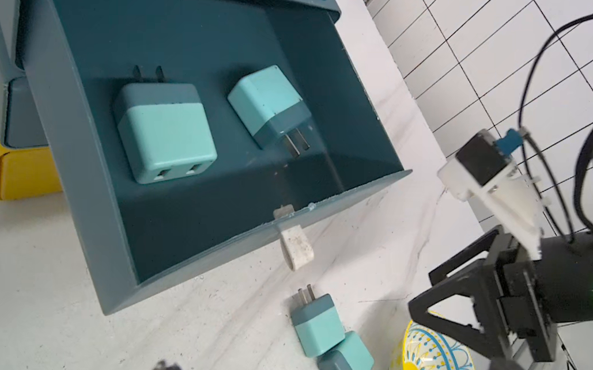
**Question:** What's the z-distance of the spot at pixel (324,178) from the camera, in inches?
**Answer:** 11.5 in

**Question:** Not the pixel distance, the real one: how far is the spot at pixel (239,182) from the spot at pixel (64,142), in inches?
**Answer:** 3.8 in

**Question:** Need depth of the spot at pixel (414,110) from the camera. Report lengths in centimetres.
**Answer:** 76.6 cm

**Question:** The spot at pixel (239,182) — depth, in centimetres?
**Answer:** 24.3 cm

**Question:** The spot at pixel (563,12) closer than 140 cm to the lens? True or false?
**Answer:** True

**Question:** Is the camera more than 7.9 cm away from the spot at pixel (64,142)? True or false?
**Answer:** True

